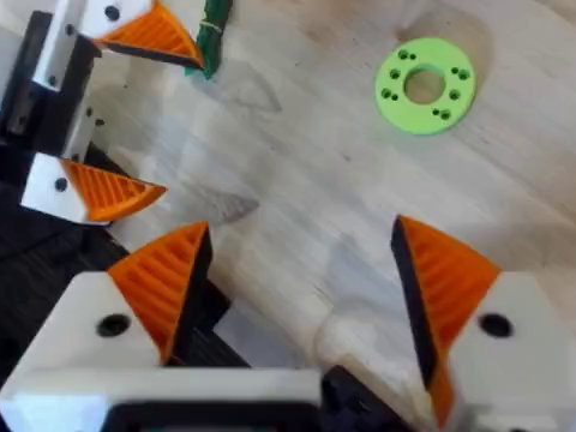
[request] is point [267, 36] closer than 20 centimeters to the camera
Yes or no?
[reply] no
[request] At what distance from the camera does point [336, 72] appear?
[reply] about 44.2 centimeters
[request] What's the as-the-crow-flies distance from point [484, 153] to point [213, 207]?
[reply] about 28.0 centimeters
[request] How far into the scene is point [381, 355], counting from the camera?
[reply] about 43.6 centimeters
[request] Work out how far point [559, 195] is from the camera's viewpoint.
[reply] about 38.9 centimeters
